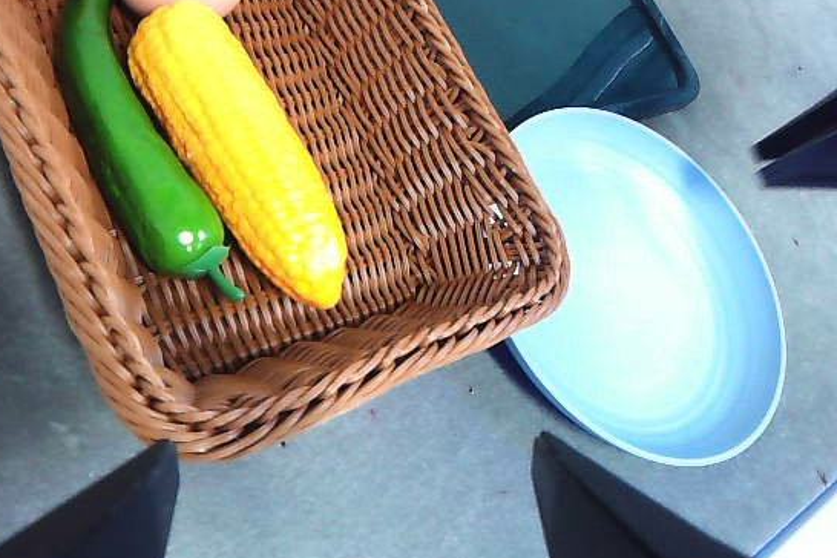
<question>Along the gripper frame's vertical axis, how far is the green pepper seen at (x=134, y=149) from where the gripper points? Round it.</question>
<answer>Up 1 inch</answer>
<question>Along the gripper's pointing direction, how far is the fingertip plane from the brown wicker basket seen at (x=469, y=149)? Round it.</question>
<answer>9 inches</answer>
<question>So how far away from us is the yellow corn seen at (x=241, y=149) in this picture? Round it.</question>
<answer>11 inches</answer>
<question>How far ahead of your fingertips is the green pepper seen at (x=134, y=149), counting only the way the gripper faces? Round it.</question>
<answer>7 inches</answer>
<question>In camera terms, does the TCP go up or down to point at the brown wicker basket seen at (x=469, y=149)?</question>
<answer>Up</answer>
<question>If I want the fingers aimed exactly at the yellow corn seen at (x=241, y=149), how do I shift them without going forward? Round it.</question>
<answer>Left 2 inches and up 1 inch</answer>
